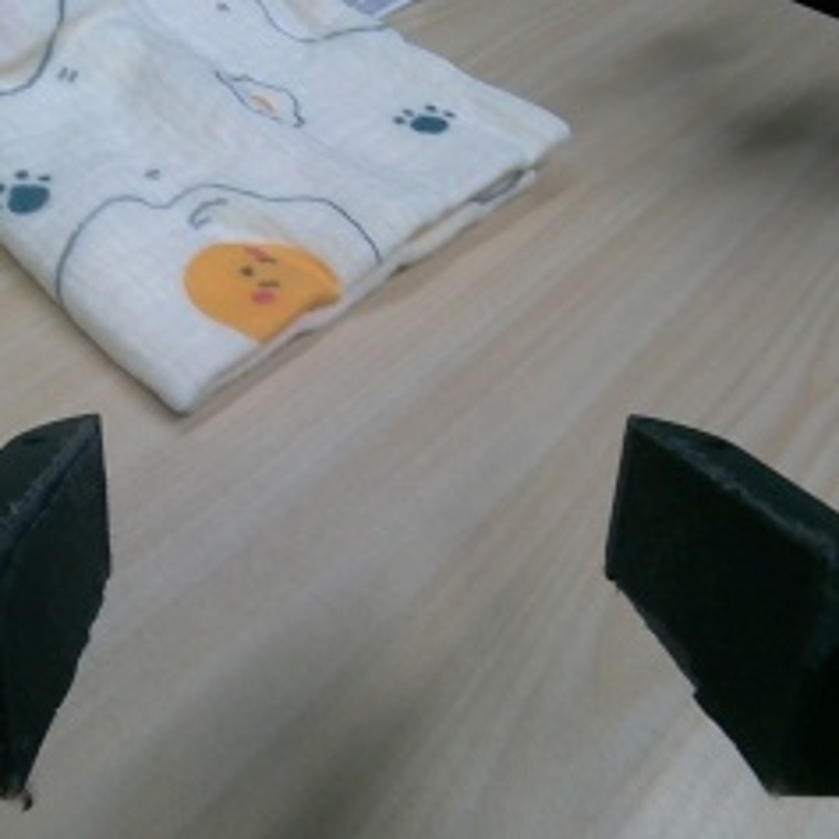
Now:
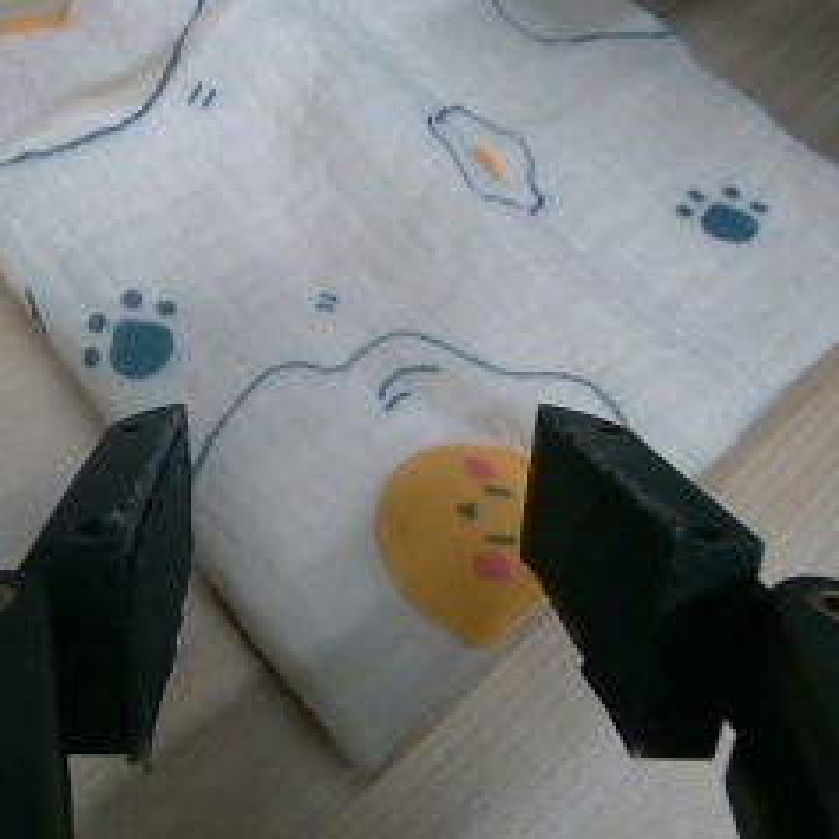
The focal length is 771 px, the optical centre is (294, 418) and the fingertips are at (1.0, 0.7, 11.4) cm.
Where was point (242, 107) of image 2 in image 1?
[94, 80]
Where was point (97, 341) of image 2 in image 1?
out of view
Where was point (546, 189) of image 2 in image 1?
[307, 116]
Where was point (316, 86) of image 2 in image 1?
[143, 62]
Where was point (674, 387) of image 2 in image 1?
[379, 195]
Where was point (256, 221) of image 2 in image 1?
[105, 135]
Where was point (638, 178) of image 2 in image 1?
[370, 106]
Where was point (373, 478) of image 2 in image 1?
[184, 255]
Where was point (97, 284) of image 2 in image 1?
out of view
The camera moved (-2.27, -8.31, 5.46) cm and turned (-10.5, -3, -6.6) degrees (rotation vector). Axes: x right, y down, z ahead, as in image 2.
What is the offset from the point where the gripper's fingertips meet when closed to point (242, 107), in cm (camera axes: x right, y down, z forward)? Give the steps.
Same point in image 1: (94, 80)
Lens distortion: small
Corrected for the turn = (94, 80) rotated by (10.5, 3, 6.6) degrees = (170, -121)
Parallax in y = -121 - 107 = -228 px
Pixels from centre = -121 - 418 = -539 px
Depth = (focal length · move down - pixels from centre · move ahead) / parallax = (771 · (-8.31) - (-539) · 5.46) / (-228) = (-6407.01 - (-2942.94)) / (-228) = -3464.07 / (-228) = 15.2 cm
Right of the camera = (x - centre x) · depth / focal length = (242 - 294) · 15.2 / 771 = -1.0 cm
Down from the camera = (y - centre y) · depth / focal length = (107 - 418) · 15.2 / 771 = -6.1 cm
Offset = (right, down, depth) - fingertips = (-1.0, -6.1, 15.2) - (1.0, 0.7, 11.4) = (-2.0, -6.8, 3.8) cm
Is that point where the fingertips would close? no
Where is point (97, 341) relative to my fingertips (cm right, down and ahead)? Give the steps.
Same point in image 1: out of view, so can't triangulate
Depth ≈ 12.5 cm
Right of the camera = (x - centre x) · depth / focal length = (97 - 294) · 12.5 / 771 = -3.2 cm
Down from the camera = (y - centre y) · depth / focal length = (341 - 418) · 12.5 / 771 = -1.2 cm
Offset = (right, down, depth) - fingertips = (-3.2, -1.2, 12.5) - (1.0, 0.7, 11.4) = (-4.2, -1.9, 1.1) cm
Is that point where the fingertips would close? no
